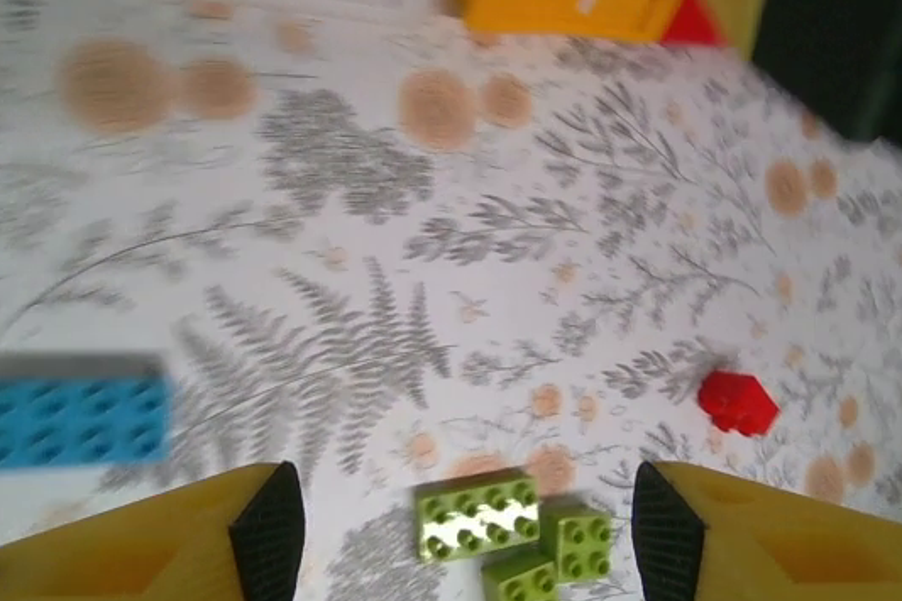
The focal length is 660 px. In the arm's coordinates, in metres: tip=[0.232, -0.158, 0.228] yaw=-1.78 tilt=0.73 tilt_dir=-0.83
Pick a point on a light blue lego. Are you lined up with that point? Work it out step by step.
Light blue lego: pixel (71, 415)
Where the gripper would land if it went straight down: (239, 389)
Error right in the image: about -0.062 m
Error up in the image: about -0.005 m
Image right, in the arm's axes = (cos(yaw), sin(yaw)) = (cos(-1.78), sin(-1.78)) = (-0.208, -0.978)
Image up, in the arm's axes = (-sin(yaw), cos(yaw)) = (0.978, -0.208)
Move = error right * image right + error up * image up = -0.062 * (-0.208, -0.978) + (-0.005) * (0.978, -0.208) = (0.008, 0.062) m
New position = tip + move = (0.232, -0.158) + (0.008, 0.062) = (0.240, -0.096) m
Distance to move = sqrt(0.008^2 + 0.062^2) = 0.063 m
Lined up (within 0.02 m)? 0.063 >= 0.02, so no
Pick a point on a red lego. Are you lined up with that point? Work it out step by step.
Red lego: pixel (738, 402)
Where the gripper would land if it went straight down: (239, 389)
Error right in the image: about 0.266 m
Error up in the image: about -0.019 m
Image right, in the arm's axes = (cos(yaw), sin(yaw)) = (cos(-1.78), sin(-1.78)) = (-0.208, -0.978)
Image up, in the arm's axes = (-sin(yaw), cos(yaw)) = (0.978, -0.208)
Move = error right * image right + error up * image up = 0.266 * (-0.208, -0.978) + (-0.019) * (0.978, -0.208) = (-0.074, -0.256) m
New position = tip + move = (0.232, -0.158) + (-0.074, -0.256) = (0.158, -0.414) m
Distance to move = sqrt((-0.074)^2 + (-0.256)^2) = 0.266 m
Lined up (within 0.02 m)? 0.266 >= 0.02, so no
